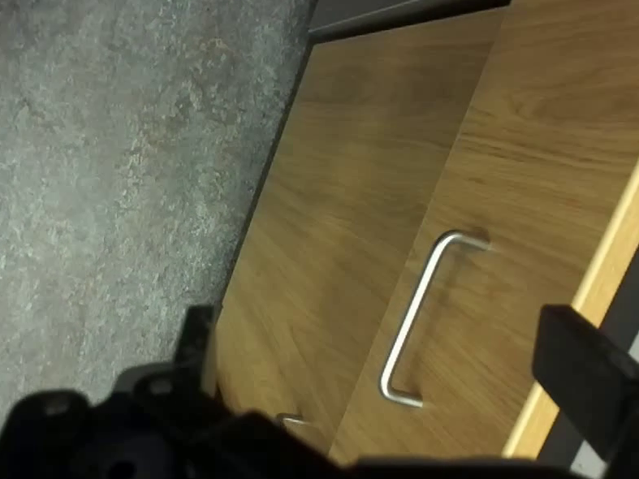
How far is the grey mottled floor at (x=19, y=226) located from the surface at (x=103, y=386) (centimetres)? 33.2 centimetres
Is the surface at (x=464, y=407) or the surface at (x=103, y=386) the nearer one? The surface at (x=464, y=407)
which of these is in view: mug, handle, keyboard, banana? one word Handle
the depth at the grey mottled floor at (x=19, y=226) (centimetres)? 94.7 centimetres
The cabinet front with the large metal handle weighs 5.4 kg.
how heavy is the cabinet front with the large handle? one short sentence It weighs 5.4 kg.
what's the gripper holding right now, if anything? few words Nothing, it's empty
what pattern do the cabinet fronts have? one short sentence They have a brown wood grain pattern.
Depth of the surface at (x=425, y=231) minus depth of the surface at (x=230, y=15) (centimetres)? -57.5 centimetres
